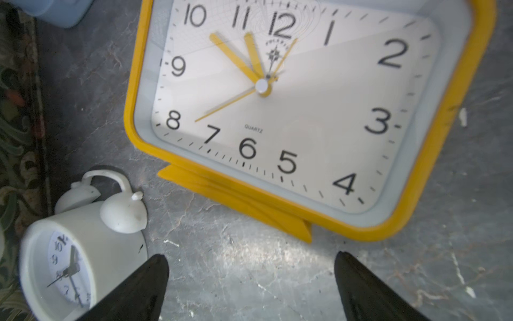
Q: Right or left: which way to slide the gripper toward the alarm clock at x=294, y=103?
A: Should be right.
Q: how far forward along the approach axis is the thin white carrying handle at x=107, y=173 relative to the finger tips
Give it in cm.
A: About 7.1 cm.
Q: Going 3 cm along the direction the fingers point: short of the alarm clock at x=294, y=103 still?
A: Yep.
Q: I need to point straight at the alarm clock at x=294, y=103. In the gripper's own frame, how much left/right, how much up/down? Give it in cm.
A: Move the gripper 2.5 cm right and 6.8 cm up.
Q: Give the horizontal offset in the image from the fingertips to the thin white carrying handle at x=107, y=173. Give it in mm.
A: Something like 125 mm left.
